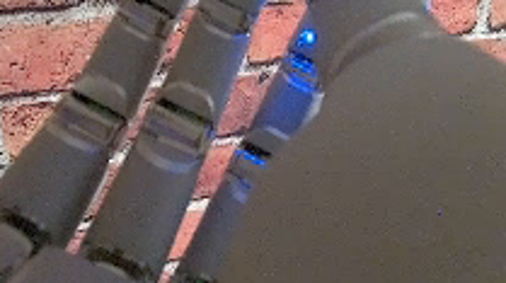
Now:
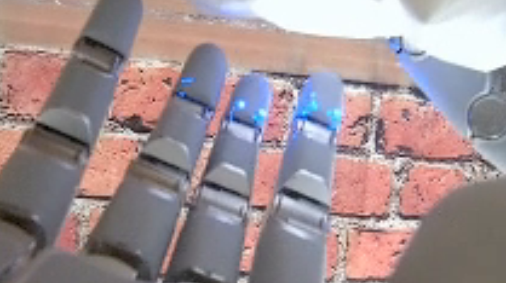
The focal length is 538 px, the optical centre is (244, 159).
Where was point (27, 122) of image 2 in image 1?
out of view
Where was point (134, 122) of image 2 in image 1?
out of view
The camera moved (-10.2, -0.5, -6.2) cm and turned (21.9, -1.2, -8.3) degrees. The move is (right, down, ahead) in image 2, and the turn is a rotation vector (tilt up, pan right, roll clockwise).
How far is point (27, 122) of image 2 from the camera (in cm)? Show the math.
In image 1: out of view, so can't triangulate
Estimated depth: about 51.8 cm
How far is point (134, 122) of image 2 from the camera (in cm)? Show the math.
In image 1: out of view, so can't triangulate
Estimated depth: about 53.9 cm
